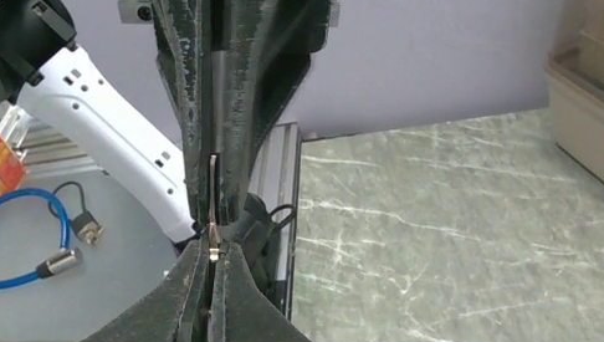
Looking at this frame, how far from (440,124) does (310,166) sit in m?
0.181

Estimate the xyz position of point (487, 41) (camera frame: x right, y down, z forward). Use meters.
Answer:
(0.228, -0.160, 0.707)

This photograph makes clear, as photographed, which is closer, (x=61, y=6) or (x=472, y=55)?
(x=61, y=6)

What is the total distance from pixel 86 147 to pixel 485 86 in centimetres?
52.8

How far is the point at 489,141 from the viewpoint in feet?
2.320

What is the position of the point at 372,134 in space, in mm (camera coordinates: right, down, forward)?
(94, -49, 763)

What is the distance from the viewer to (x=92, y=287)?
2.154ft

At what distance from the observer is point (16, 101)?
436 millimetres

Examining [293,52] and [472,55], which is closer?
[293,52]

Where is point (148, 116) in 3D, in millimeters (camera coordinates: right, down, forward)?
(-229, -81, 782)

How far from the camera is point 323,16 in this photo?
185 millimetres

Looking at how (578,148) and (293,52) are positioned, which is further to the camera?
(578,148)

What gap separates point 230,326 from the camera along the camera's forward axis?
8.5cm

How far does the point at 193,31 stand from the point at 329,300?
48.4 centimetres

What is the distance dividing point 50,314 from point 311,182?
375mm

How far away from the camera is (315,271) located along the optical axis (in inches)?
24.21

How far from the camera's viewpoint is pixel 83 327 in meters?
0.613

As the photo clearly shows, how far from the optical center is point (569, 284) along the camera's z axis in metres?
0.546

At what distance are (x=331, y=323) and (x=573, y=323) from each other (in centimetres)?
22.1

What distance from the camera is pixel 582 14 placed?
561 mm

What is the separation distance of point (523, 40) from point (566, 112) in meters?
0.131

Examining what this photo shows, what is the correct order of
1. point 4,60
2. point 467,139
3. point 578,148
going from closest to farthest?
point 4,60
point 578,148
point 467,139

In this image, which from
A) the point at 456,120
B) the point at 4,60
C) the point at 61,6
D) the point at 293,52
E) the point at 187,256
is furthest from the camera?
the point at 456,120
